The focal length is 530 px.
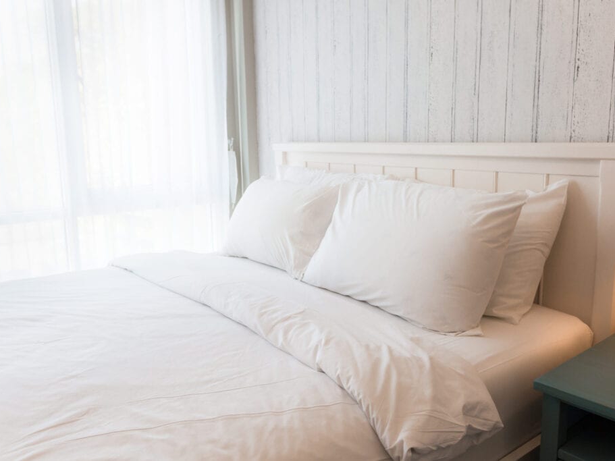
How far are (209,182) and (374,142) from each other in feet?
4.04

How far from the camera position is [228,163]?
3182 millimetres

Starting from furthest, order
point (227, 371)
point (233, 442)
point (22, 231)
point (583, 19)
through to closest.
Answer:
point (22, 231)
point (583, 19)
point (227, 371)
point (233, 442)

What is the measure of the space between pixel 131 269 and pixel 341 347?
1.23 meters

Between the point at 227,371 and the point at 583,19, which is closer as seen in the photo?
the point at 227,371

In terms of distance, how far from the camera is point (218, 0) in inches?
120

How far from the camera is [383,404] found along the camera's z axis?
107cm

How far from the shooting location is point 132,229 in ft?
9.46

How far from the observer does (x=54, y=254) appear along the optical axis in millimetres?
2640

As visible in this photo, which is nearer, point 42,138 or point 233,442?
point 233,442

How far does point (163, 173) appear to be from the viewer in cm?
295

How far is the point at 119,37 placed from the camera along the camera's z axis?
2.72 meters

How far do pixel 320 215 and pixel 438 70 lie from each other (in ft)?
2.31

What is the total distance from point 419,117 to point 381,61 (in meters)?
0.33

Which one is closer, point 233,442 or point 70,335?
point 233,442

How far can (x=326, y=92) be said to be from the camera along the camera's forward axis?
8.43 ft

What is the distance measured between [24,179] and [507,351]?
2.24m

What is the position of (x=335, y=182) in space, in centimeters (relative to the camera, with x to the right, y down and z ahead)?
(12, -20, 224)

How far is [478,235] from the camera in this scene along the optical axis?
146 centimetres

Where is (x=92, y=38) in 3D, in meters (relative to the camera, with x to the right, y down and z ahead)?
(-1.07, -0.95, 2.64)

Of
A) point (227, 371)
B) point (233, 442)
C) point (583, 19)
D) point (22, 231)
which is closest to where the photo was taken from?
point (233, 442)

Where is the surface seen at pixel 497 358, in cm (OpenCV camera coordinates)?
(48, 33, 134)

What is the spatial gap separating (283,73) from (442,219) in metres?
1.65
